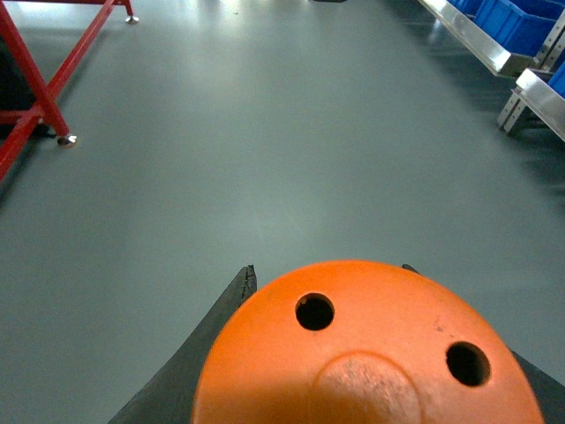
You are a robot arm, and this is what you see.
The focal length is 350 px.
the spot at (x=549, y=73) or the orange cap located at (x=366, y=352) nearer to camera
(1) the orange cap located at (x=366, y=352)
(2) the spot at (x=549, y=73)
1
What depth does the camera see the spot at (x=341, y=404) at?
(1) 6.1 cm
(2) 3.0 cm
1
How far is the spot at (x=259, y=352) from me, looking through this camera?
(1) 13.1 cm
(2) 47.7 cm
(3) 25.0 cm
(4) 6.9 cm
4
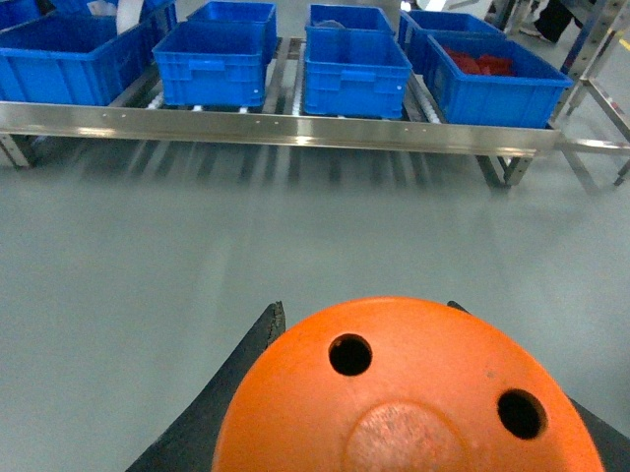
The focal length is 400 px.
the spot at (x=388, y=374) or the spot at (x=420, y=71) nearer to camera
(1) the spot at (x=388, y=374)
(2) the spot at (x=420, y=71)
1
What depth does the camera see the orange cap located at (x=408, y=392) at?
(1) 1.5 cm
(2) 15.3 cm
(3) 7.1 cm
(4) 3.3 cm
3
How far is the spot at (x=607, y=195) from me, looking through this camera?
(1) 745.9 cm
(2) 162.9 cm
(3) 348.6 cm
2
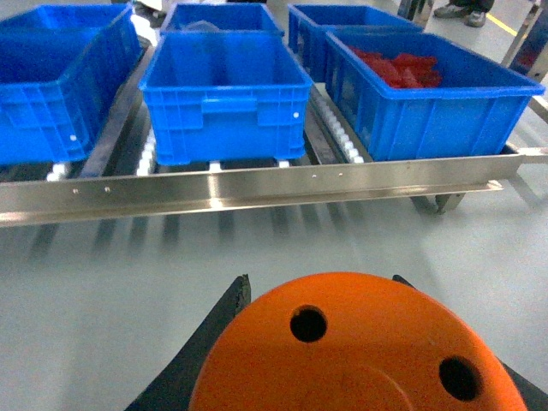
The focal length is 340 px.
the spot at (x=209, y=390) or the spot at (x=490, y=155) nearer to camera
(1) the spot at (x=490, y=155)
(2) the spot at (x=209, y=390)
2
What depth does the camera see the spot at (x=468, y=109) at?
(1) 69.0 cm
(2) 42.4 cm
(3) 112.4 cm
(4) 26.0 cm
1
How far is the orange cap located at (x=360, y=350) from me, looking through this camera?
(1) 32.8 cm
(2) 69.9 cm
(3) 7.2 cm
(4) 15.4 cm
3
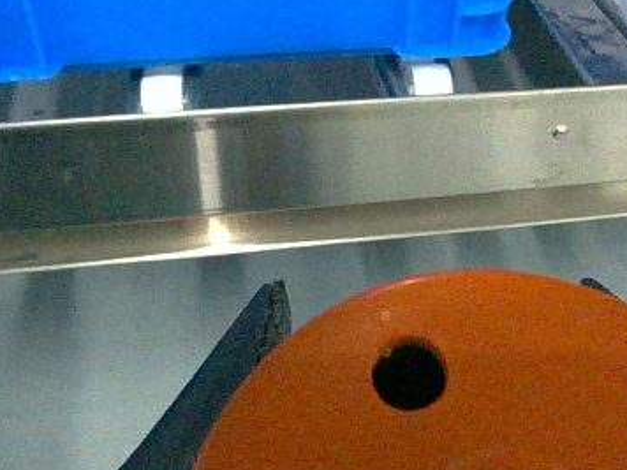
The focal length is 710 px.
the orange cap located at (x=511, y=449) or the spot at (x=161, y=233) nearer to camera
(1) the spot at (x=161, y=233)
(2) the orange cap located at (x=511, y=449)
2
What depth does the camera see the spot at (x=337, y=319) at?
(1) 12.6 cm
(2) 7.8 cm
2
How far is the spot at (x=265, y=370) from me, looking through this camera?
(1) 11.3 cm
(2) 5.3 cm
(3) 7.8 cm
3
